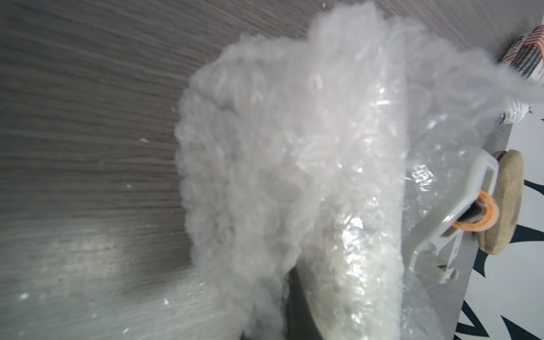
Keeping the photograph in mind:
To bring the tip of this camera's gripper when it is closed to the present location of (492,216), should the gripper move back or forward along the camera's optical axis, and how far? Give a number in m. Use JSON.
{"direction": "forward", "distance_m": 0.046}

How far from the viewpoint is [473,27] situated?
7.43 inches

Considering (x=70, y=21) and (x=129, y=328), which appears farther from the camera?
(x=129, y=328)

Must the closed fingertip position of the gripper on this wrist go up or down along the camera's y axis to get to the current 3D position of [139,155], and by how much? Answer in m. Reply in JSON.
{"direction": "up", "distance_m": 0.055}

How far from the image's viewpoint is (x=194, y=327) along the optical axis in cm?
10.5

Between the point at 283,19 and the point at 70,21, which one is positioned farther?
the point at 283,19

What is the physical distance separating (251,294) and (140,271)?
0.054 m

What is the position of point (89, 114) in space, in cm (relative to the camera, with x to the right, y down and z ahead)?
(-6.8, -1.8, 6.9)

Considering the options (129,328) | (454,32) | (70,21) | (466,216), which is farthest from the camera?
(454,32)

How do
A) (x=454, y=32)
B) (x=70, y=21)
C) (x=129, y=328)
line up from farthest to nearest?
(x=454, y=32)
(x=129, y=328)
(x=70, y=21)

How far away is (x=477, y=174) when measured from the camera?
0.138 meters

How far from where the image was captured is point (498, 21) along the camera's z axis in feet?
0.703

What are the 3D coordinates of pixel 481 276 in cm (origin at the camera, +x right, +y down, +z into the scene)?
(40.1, 20.2, 36.6)

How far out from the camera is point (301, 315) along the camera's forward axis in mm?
62

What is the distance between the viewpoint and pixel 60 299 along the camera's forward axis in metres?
0.075

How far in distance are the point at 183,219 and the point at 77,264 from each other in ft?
0.133

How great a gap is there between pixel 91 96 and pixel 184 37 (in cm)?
4.0

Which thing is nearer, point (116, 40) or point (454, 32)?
point (116, 40)

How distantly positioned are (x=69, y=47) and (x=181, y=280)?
0.330 ft

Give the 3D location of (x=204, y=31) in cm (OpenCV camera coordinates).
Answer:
(-3.0, -5.4, 8.1)

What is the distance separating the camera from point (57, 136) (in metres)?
0.066

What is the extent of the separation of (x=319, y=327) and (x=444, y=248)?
155 mm

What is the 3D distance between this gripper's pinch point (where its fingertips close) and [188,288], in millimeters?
46

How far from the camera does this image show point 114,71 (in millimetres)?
70

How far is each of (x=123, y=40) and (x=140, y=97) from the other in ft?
0.062

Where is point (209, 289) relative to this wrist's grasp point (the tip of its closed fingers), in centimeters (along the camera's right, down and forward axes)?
(-3.6, 1.4, 1.0)

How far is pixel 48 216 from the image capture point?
0.069m
